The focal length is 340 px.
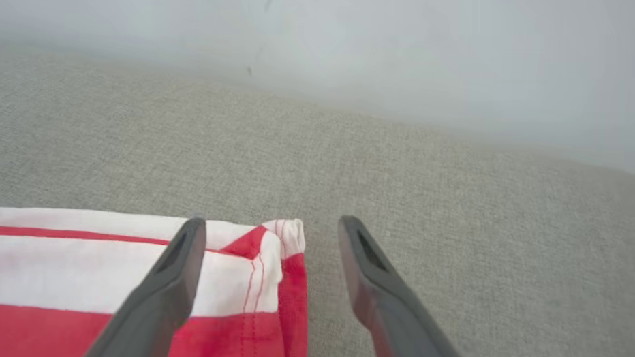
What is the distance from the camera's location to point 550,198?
0.771 ft

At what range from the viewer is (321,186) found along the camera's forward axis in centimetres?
21.6

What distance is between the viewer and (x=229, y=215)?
19.3 centimetres

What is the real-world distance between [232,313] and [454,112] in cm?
38.8

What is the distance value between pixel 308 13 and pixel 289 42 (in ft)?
0.138

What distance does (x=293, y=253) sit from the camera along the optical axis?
0.572ft

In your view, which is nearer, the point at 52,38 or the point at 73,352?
the point at 73,352

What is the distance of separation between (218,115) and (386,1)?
0.226m

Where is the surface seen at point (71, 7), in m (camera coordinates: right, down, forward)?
(-0.341, -0.239, 0.448)

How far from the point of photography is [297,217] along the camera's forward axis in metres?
0.197

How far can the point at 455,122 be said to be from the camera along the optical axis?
45.1 centimetres

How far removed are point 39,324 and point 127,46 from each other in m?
0.450

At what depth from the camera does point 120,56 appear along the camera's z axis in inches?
19.25

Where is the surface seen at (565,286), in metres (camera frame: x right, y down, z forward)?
(0.138, 0.060, 0.189)

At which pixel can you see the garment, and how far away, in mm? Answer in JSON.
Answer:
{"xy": [18, 328], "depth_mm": 133}

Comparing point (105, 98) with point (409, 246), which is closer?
point (409, 246)

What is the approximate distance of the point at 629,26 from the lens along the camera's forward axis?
0.336 meters

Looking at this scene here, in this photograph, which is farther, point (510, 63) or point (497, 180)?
point (510, 63)
